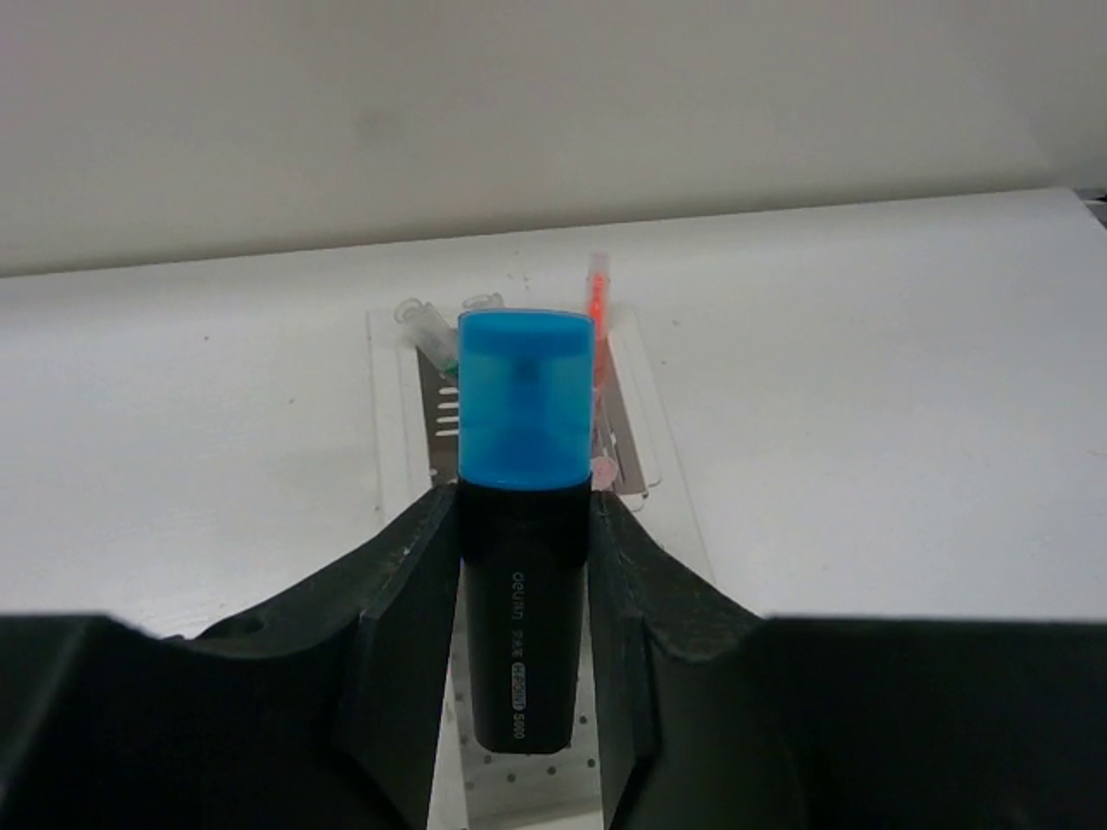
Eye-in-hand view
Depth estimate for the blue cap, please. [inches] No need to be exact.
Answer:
5
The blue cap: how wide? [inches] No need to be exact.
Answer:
1
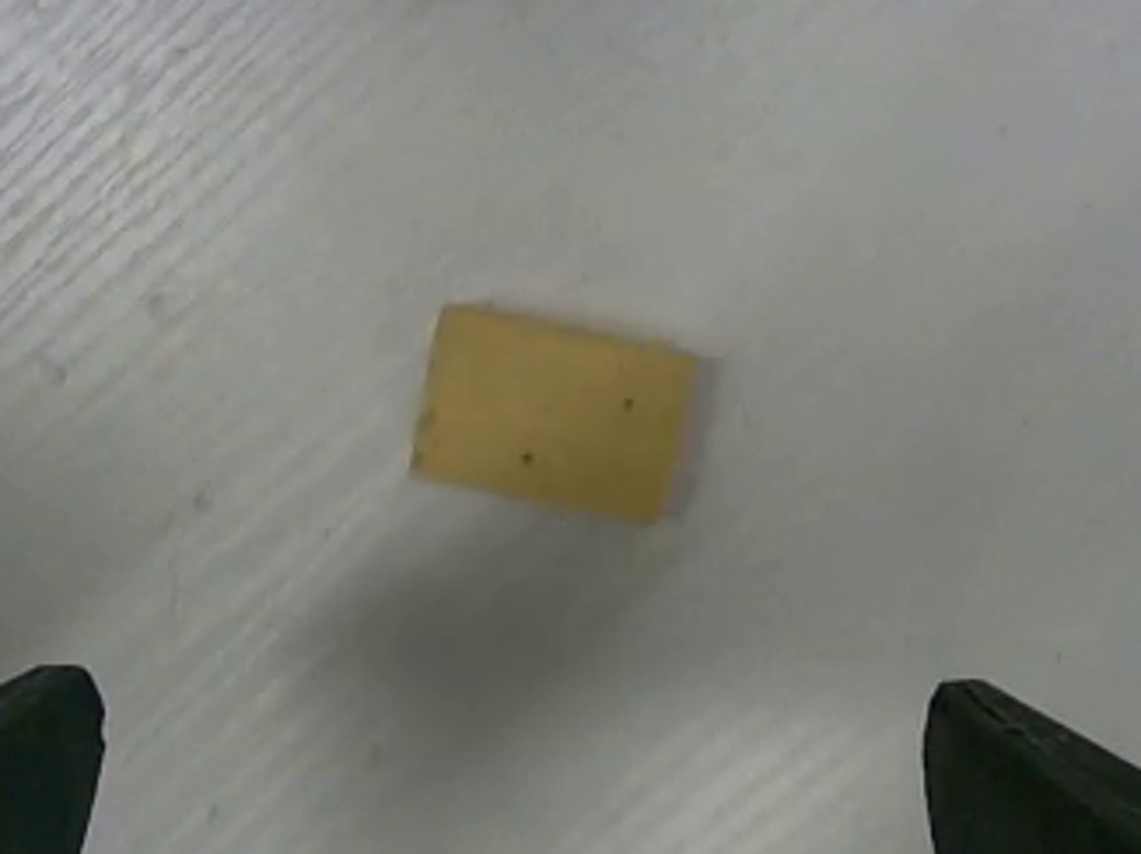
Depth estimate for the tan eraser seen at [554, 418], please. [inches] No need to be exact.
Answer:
7
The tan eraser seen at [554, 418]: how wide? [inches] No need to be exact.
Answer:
1
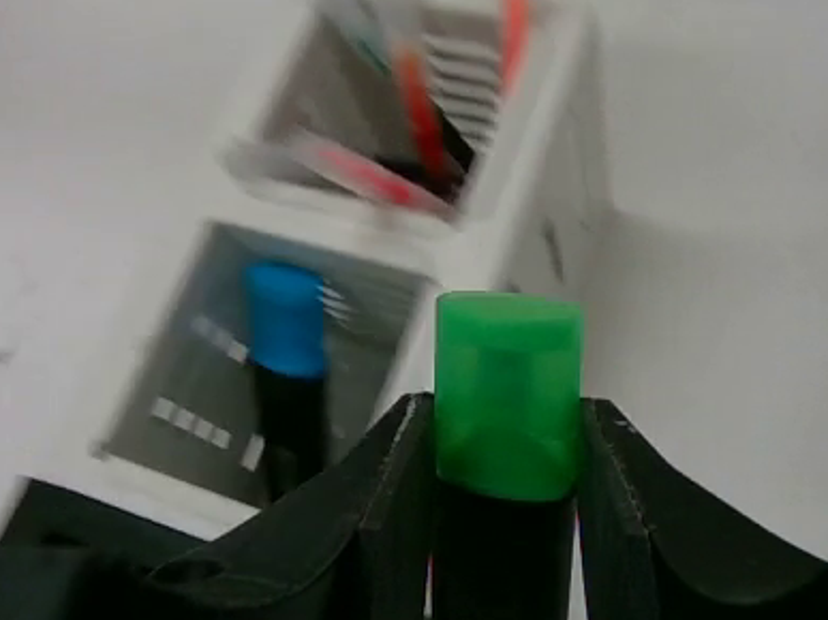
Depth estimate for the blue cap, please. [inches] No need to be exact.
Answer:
10
